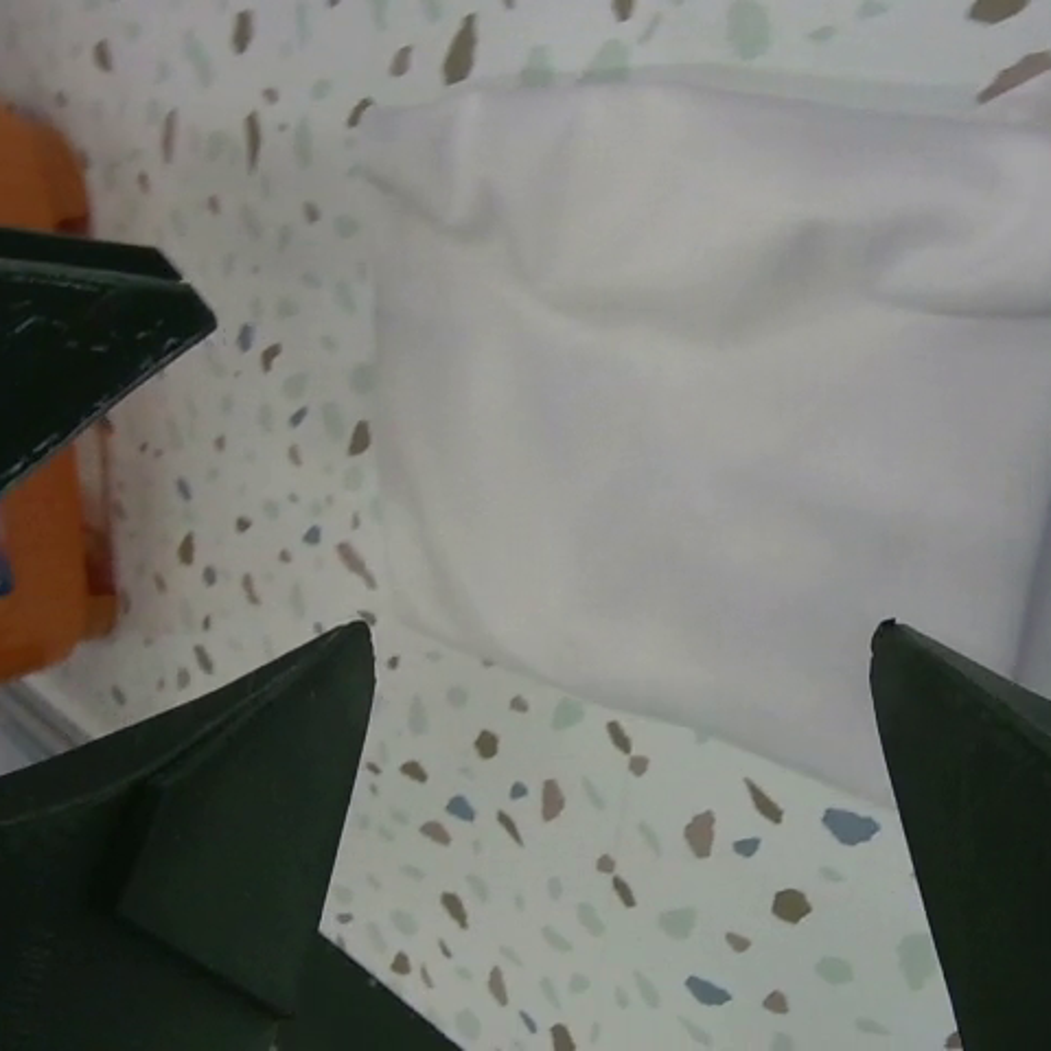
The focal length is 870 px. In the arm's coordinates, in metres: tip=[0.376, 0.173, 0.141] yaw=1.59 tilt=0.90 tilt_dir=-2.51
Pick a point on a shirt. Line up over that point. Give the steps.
Shirt: at (743, 395)
Spot straight below the gripper: (885, 535)
Offset right in the picture ≈ -0.047 m
Offset up in the picture ≈ 0.040 m
Picture right, in the arm's axes = (cos(yaw), sin(yaw)) = (cos(1.59), sin(1.59)) = (-0.019, 1.000)
Picture up, in the arm's axes = (-sin(yaw), cos(yaw)) = (-1.000, -0.019)
Move = offset right · picture right + offset up · picture up = -0.047 · (-0.019, 1.000) + 0.040 · (-1.000, -0.019) = (-0.039, -0.048) m
Goal = tip + move = (0.376, 0.173) + (-0.039, -0.048) = (0.337, 0.125) m
Length of the move = √((-0.039)² + (-0.048)²) = 0.062 m
Already lined up (within 0.02 m)? 0.062 ≥ 0.02, so no
